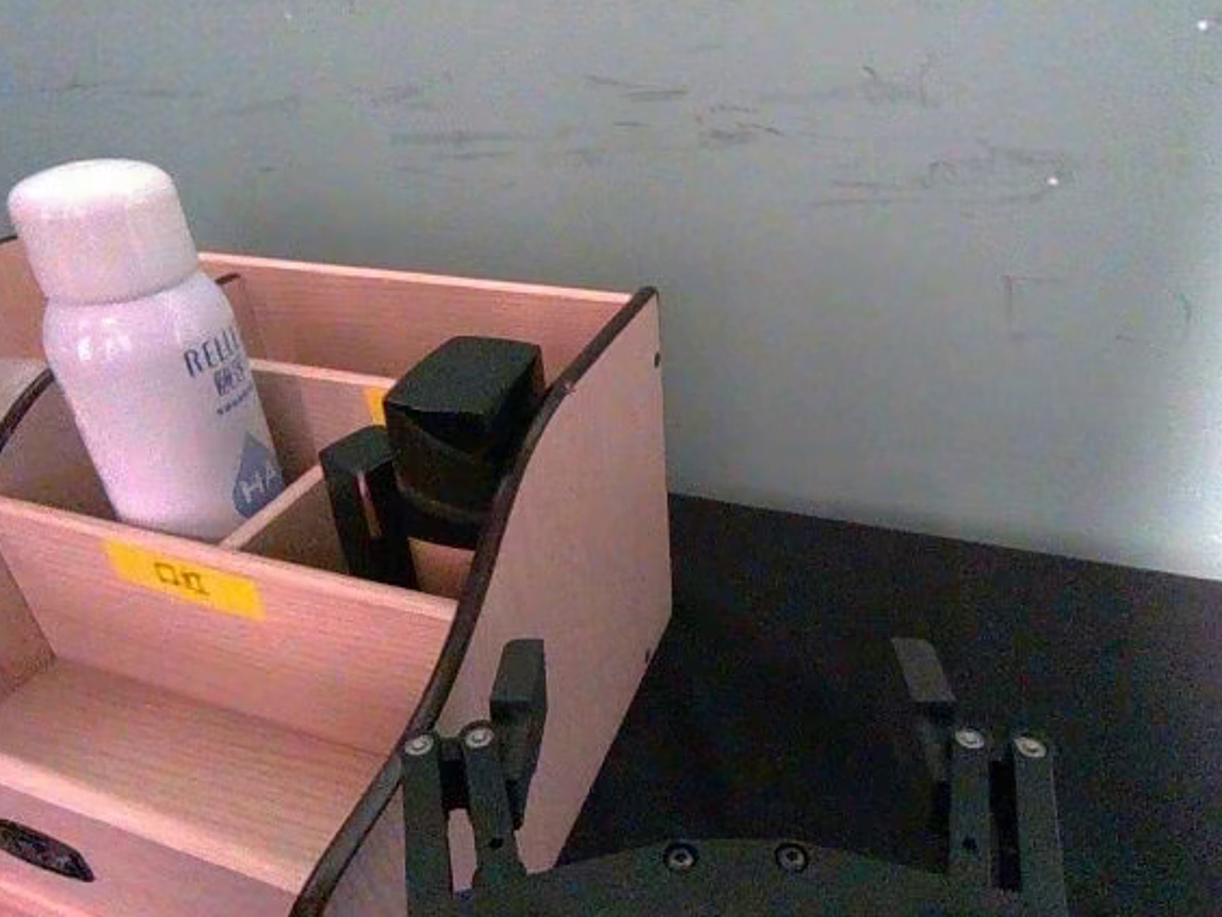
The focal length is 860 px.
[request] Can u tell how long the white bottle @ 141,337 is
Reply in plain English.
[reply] The true length of the white bottle @ 141,337, not its pixel size, is 10.2 cm.
